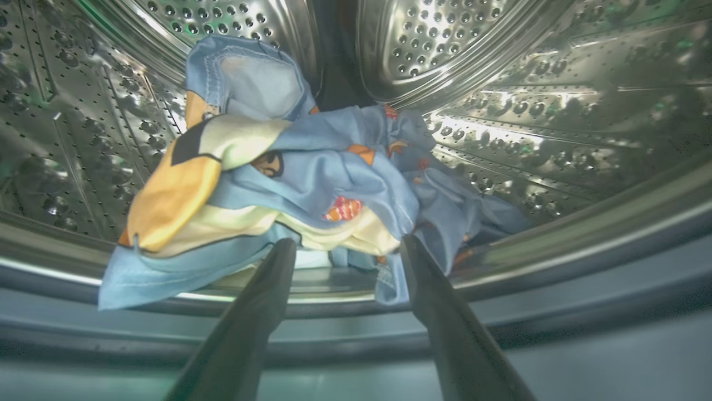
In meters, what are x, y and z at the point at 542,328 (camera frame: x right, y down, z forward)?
(0.079, 0.056, 0.111)

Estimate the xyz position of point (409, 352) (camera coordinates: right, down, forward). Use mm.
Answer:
(24, 71, 120)

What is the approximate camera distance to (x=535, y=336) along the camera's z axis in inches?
4.37

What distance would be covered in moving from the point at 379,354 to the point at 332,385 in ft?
0.08

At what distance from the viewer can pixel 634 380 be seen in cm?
8.5

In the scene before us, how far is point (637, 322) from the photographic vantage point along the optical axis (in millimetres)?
92

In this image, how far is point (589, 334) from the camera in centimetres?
10.1

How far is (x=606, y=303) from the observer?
10.1cm

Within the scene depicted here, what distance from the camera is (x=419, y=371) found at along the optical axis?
119 mm

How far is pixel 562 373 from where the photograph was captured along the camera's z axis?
99 millimetres

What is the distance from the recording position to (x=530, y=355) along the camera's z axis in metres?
0.11

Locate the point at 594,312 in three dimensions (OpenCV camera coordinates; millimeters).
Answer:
(95, 46, 103)

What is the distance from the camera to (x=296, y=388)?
4.55 inches
